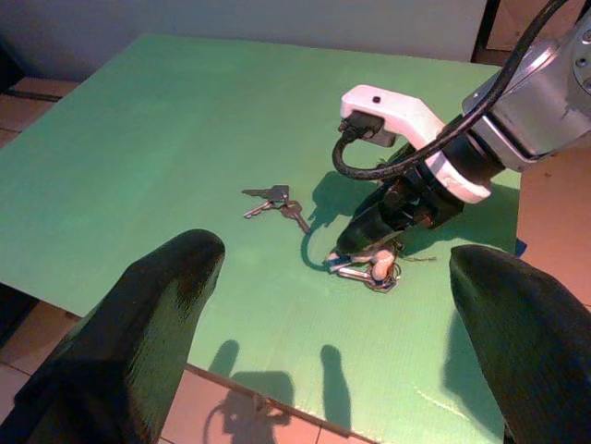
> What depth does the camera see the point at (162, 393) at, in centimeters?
7.4 cm
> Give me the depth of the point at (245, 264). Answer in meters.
0.331 m
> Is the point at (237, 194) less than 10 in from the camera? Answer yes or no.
no
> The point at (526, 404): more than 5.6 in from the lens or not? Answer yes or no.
no
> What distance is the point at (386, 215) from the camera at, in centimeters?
25.6 cm
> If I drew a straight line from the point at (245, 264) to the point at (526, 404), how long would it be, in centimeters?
27.6 cm
